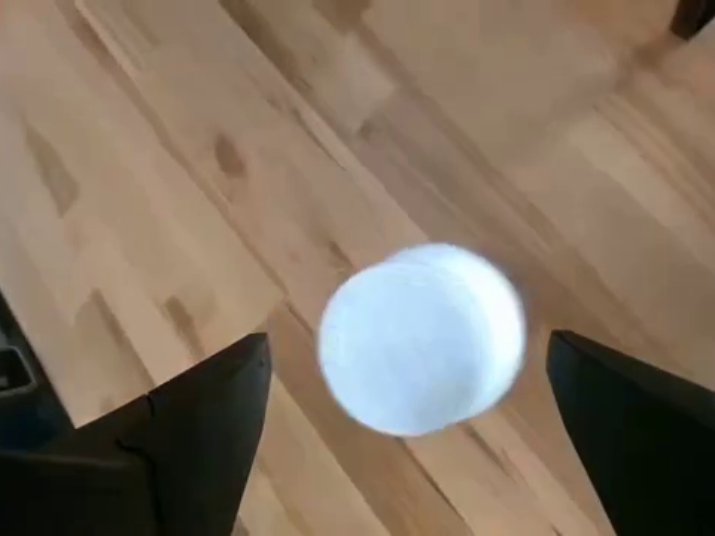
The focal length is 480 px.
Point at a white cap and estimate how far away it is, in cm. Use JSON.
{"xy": [422, 334], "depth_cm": 13.3}
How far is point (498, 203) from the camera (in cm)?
25.2
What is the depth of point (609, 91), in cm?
23.1
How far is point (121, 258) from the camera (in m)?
0.361
